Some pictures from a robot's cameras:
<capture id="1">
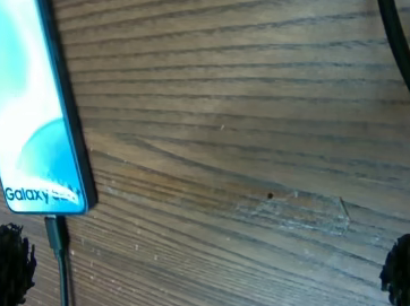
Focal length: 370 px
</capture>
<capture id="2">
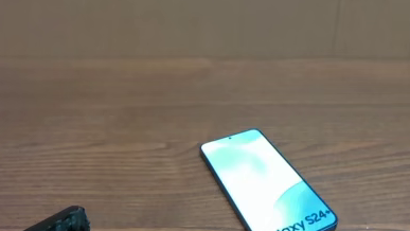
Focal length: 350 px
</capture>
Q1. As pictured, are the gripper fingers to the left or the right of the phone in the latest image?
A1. left

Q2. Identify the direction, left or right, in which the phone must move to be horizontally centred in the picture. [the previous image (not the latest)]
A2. right

